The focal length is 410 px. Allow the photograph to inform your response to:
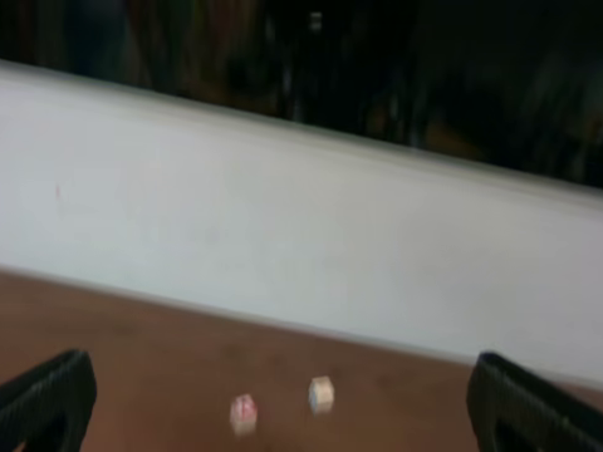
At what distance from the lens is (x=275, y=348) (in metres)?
0.798

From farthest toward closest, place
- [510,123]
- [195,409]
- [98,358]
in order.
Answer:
[510,123] > [98,358] > [195,409]

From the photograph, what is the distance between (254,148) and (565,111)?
59.1cm

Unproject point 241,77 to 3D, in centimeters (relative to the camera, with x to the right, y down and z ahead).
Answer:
(-11.2, -27.7, 75.5)

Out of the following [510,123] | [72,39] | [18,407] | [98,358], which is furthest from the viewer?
[510,123]

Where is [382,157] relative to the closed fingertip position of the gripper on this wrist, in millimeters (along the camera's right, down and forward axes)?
(147, -154, 633)

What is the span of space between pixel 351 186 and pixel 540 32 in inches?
17.14

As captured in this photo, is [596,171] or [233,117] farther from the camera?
[596,171]

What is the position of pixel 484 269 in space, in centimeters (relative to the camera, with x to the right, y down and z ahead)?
(35.1, 8.4, 80.7)

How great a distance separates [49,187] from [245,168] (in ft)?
1.242

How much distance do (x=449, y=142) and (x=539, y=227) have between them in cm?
22.8

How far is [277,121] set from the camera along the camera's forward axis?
30.67 inches

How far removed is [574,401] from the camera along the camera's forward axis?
7.2 cm

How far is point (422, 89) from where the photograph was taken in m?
0.770

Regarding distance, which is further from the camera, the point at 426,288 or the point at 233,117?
the point at 426,288

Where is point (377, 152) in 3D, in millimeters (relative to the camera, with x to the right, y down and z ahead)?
(132, -129, 727)

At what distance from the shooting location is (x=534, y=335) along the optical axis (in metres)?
0.865

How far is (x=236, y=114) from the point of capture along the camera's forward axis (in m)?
0.742

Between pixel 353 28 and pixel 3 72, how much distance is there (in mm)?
616

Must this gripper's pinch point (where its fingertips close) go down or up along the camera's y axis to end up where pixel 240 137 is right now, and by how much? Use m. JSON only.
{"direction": "up", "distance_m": 0.189}

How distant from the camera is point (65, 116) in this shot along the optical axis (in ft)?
2.280

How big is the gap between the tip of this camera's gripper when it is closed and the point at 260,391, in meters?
0.651

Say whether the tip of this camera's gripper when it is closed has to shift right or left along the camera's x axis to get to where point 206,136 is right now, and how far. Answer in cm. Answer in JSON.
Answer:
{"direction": "left", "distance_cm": 16.1}

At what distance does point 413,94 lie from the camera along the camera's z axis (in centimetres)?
77.3

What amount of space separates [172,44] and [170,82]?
6.6 cm

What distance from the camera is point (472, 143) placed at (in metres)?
0.805

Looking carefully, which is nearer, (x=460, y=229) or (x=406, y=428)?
(x=406, y=428)
